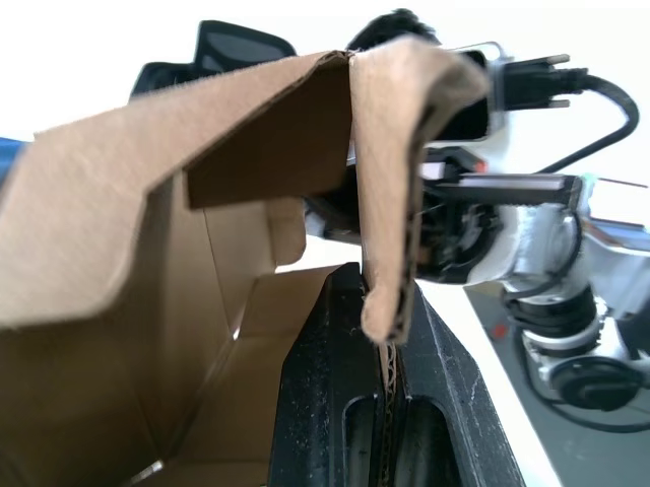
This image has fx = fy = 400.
Tell me the distance between the camera and pixel column 463, row 145. (Unit: mm) Number only. Answer: 173
Tell me the distance from the viewpoint to pixel column 586, row 328. (Unit: mm) Number only. Answer: 288
Measured from the camera, is pixel column 387, row 346 farther than pixel column 513, row 312? (yes/no) Answer: no
80 millimeters: is pixel column 503, row 179 farther than that from the camera? (yes/no) Answer: yes
How much distance separates the camera from pixel column 505, row 91 (mm)? Number only. Answer: 167
If I drew a straight line from pixel column 503, row 179 to pixel column 387, row 346, how long would it be (mm)? Number only. Answer: 113
